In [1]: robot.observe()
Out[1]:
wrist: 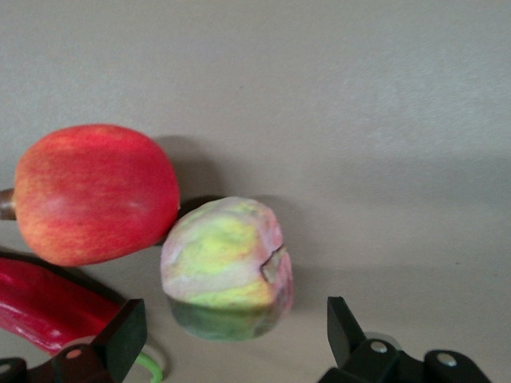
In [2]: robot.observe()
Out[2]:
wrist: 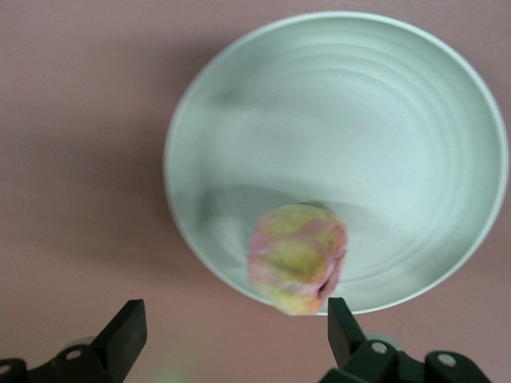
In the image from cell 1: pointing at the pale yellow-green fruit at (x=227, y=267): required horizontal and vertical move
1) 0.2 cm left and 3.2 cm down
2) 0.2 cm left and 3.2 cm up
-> 2
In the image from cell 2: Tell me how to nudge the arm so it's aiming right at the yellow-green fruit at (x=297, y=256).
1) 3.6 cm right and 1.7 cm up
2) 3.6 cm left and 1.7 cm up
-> 1
